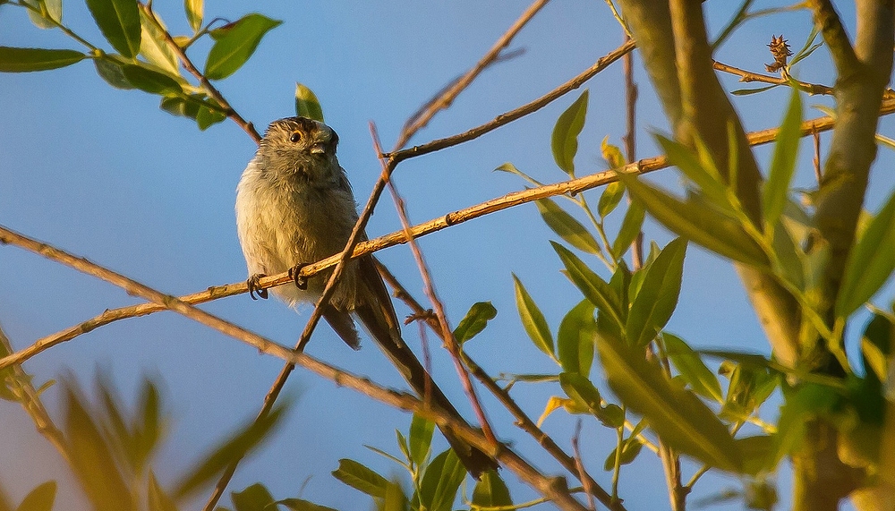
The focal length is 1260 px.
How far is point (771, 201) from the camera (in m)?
0.329
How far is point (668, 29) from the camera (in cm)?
37.5
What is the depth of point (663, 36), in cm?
37.5
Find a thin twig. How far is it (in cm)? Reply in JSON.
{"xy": [434, 300], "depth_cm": 44.7}
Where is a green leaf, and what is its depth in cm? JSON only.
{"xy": [667, 404], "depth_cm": 31.1}
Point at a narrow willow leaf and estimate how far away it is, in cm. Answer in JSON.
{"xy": [698, 223], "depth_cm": 33.3}
